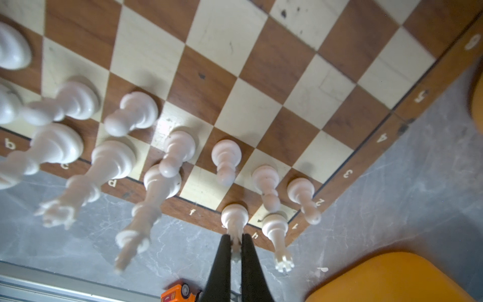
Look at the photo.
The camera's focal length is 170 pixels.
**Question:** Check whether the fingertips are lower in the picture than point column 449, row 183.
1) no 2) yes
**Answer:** 2

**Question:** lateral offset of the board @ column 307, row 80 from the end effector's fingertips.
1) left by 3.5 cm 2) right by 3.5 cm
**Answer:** 2

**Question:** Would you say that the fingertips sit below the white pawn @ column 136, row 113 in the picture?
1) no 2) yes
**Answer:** 2

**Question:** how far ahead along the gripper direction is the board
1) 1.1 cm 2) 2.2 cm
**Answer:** 2

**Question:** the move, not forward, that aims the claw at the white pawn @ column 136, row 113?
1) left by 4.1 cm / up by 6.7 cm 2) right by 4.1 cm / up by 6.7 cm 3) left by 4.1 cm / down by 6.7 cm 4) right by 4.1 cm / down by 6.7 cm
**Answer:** 1

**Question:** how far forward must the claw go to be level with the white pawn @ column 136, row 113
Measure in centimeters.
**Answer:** 0.9 cm.

